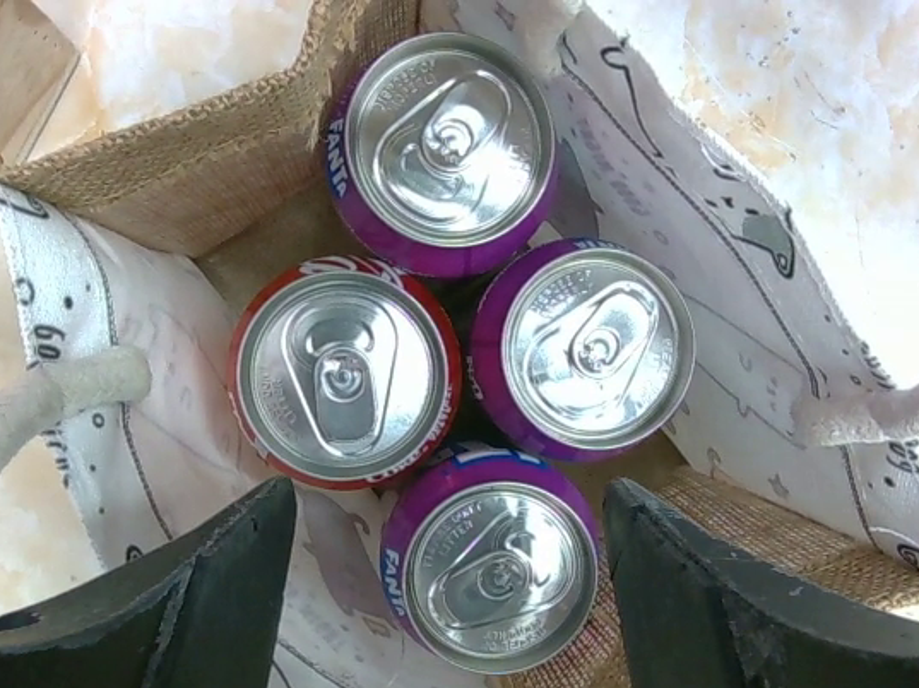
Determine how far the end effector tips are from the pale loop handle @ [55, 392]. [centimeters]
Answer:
I'd put it at 8.3 centimeters.
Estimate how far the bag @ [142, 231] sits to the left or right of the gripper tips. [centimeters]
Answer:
My estimate is 8.2 centimeters to the left.
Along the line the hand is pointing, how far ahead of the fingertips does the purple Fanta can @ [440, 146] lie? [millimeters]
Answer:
Looks like 80 millimeters.
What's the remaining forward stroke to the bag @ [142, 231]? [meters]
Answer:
Something like 0.066 meters.
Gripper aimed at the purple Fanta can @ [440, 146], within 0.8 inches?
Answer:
no
